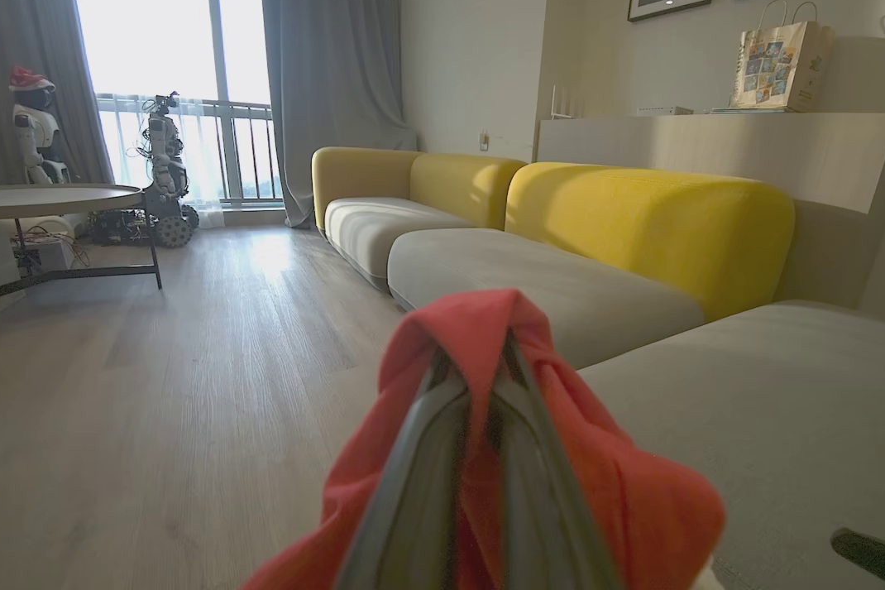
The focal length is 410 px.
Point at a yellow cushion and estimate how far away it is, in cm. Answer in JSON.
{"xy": [687, 228], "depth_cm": 116.8}
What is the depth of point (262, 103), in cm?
330.9
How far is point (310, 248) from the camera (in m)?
2.760
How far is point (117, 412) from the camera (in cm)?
102.9
